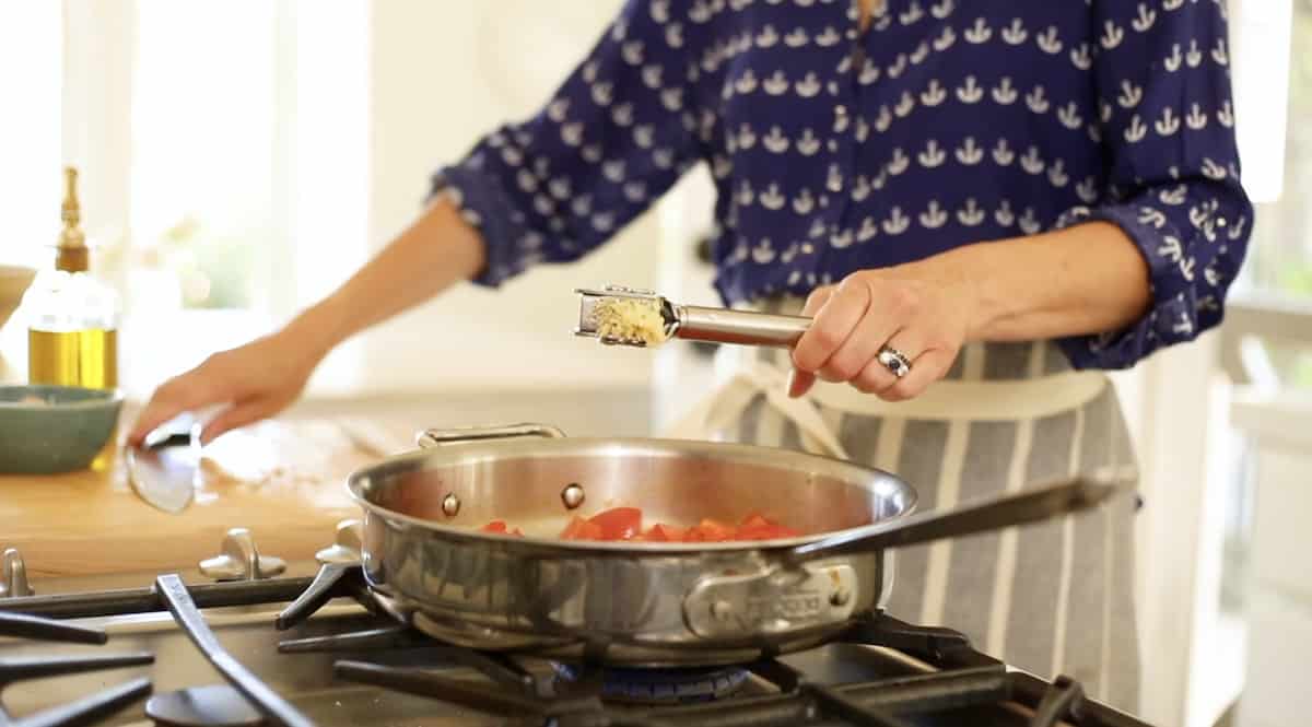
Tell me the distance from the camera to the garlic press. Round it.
4 feet
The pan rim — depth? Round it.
4 feet
